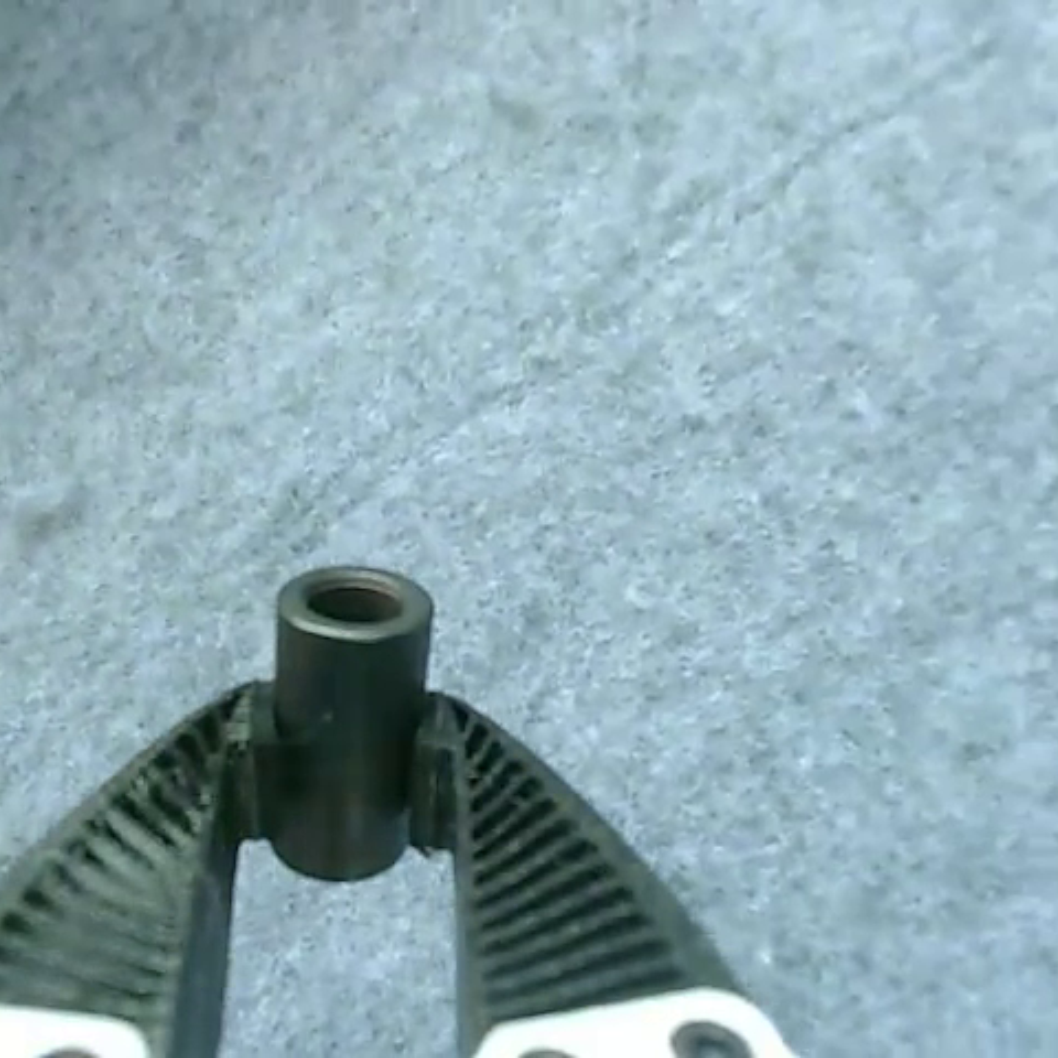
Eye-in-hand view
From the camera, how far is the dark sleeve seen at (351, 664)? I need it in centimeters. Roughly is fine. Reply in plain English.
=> The dark sleeve seen at (351, 664) is at a depth of 11 centimeters.
